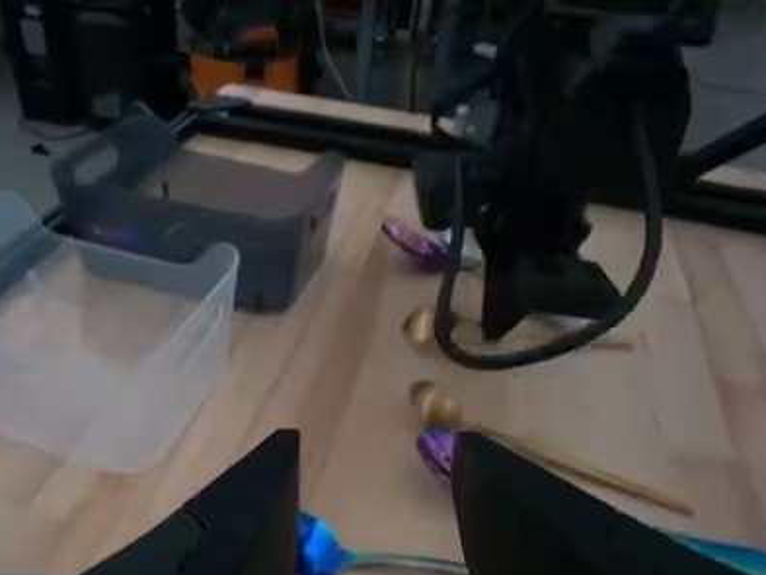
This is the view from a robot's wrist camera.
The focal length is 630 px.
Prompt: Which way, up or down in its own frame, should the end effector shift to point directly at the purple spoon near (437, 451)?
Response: Shift down.

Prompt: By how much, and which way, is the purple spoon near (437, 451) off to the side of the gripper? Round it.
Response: 5 centimetres right, more or less.

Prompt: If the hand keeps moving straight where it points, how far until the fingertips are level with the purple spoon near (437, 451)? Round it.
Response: About 21 centimetres.

